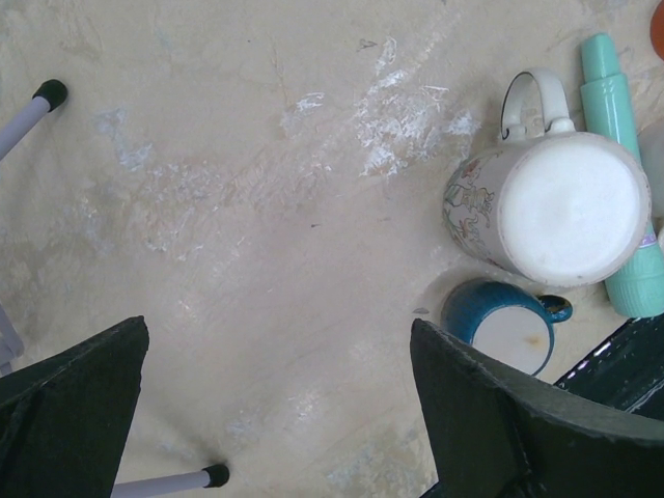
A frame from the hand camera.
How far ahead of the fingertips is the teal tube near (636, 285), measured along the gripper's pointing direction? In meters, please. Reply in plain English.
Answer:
The approach depth from the fingertips to the teal tube near (636, 285) is about 0.139 m.
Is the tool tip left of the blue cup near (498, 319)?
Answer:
Yep
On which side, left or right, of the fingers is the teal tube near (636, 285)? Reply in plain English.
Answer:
In this image, the teal tube near (636, 285) sits on the gripper's right.
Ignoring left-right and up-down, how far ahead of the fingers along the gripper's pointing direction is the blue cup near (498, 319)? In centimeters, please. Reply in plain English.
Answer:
The gripper's remaining advance to be level with the blue cup near (498, 319) is 10.9 cm.
